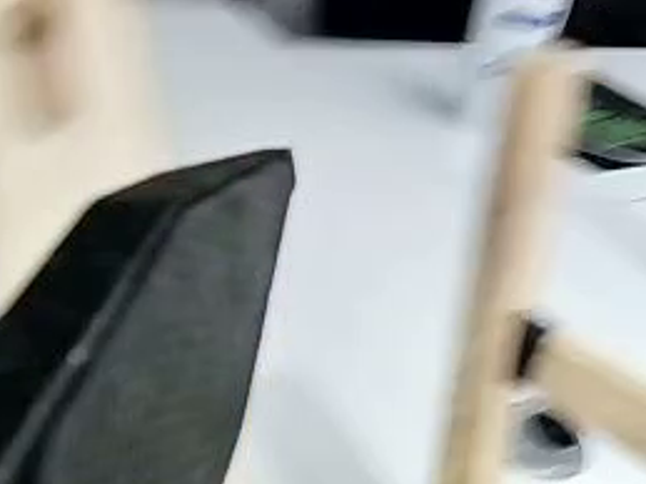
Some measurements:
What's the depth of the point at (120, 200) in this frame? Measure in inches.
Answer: 3.2in or so.
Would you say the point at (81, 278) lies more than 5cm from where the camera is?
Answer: Yes.
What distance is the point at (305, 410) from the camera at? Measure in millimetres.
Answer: Looks like 420mm.
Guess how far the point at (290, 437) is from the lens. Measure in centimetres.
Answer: I'd estimate 40.4cm.
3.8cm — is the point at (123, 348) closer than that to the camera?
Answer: No.
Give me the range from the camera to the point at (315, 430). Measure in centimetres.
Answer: It's 40.9cm away.
